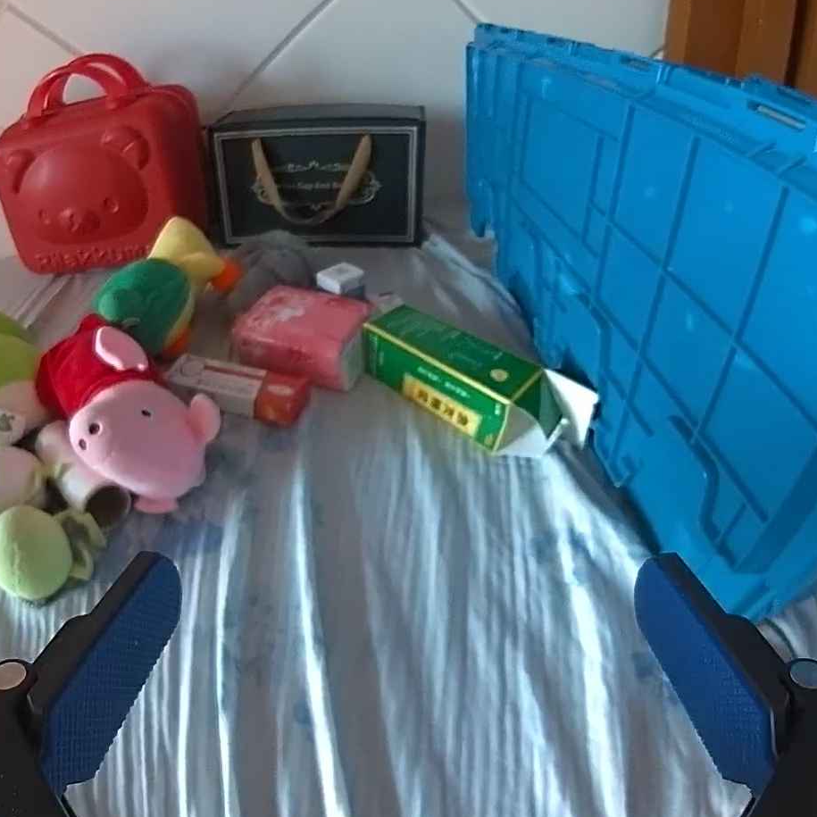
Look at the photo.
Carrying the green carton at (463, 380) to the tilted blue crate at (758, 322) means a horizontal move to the right in the frame.
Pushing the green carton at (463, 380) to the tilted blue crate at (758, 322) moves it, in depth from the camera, closer
